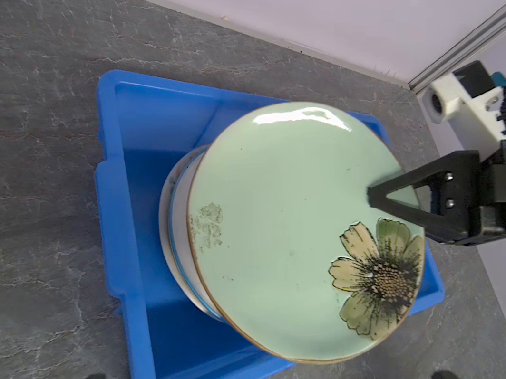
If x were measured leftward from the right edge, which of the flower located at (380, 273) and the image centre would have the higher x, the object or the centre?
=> the centre
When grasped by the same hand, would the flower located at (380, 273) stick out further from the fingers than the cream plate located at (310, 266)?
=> no
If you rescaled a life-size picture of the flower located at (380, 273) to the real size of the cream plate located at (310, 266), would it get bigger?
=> yes
